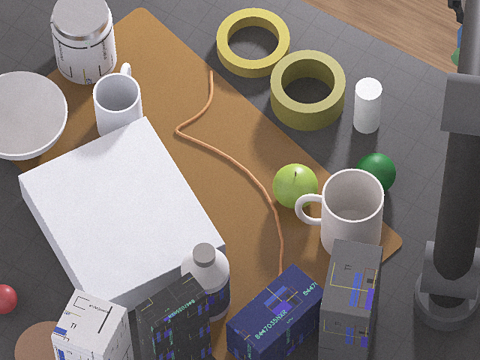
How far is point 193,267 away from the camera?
8.912 feet

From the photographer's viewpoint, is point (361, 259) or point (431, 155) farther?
point (431, 155)

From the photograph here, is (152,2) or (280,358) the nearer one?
(280,358)

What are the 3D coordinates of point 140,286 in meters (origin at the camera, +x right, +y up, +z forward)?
(-0.132, -0.142, 2.774)

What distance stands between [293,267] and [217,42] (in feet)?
1.369

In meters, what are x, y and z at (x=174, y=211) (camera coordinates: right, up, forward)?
(-0.089, -0.043, 2.826)

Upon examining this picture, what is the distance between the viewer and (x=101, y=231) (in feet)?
9.227

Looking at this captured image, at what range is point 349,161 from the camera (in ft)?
9.622

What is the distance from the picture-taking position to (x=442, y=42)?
160.80 inches

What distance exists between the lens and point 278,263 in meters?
2.850

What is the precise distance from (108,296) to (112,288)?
0.044 ft

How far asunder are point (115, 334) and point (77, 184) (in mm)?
334

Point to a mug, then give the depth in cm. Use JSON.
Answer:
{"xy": [117, 100], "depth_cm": 296.4}

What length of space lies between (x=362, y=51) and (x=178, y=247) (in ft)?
1.456

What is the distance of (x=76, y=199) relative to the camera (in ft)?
9.310

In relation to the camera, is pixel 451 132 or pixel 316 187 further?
pixel 316 187

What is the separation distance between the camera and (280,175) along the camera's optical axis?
9.388ft

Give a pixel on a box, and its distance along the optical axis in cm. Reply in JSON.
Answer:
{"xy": [175, 322], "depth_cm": 263.3}

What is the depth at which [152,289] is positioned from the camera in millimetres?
2797
